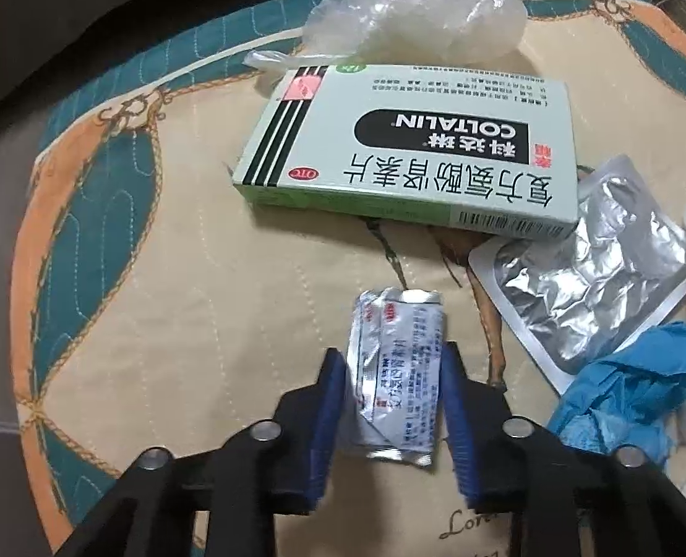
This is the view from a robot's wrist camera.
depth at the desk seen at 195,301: 0.143 m
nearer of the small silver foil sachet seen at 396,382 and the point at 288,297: The small silver foil sachet seen at 396,382
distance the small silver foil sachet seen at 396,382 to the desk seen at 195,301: 0.083 m
